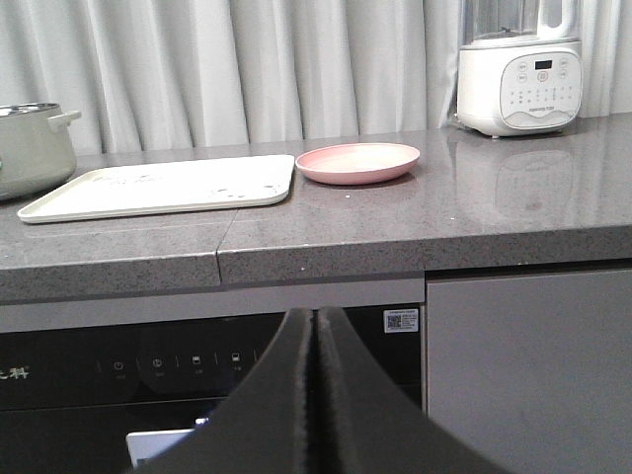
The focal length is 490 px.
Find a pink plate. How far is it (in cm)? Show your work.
Position in the image: (354, 163)
Edge pixels: (296, 163), (414, 163)
Size in the image = 414 - 296 = 118 px
Actual size: about 18.8 cm
Distance = focal length * actual size / size in the image = 490 * 18.8 / 118 = 78.1 cm
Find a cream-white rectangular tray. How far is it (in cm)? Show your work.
Position in the image: (251, 190)
Edge pixels: (40, 197), (290, 177)
Size in the image = sqrt((290 - 40)^2 + (197 - 177)^2) = 251 px
Actual size: about 37.4 cm
Distance = focal length * actual size / size in the image = 490 * 37.4 / 251 = 73.0 cm
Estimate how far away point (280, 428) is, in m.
0.069
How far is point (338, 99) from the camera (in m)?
1.104
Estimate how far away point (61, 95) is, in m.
1.111
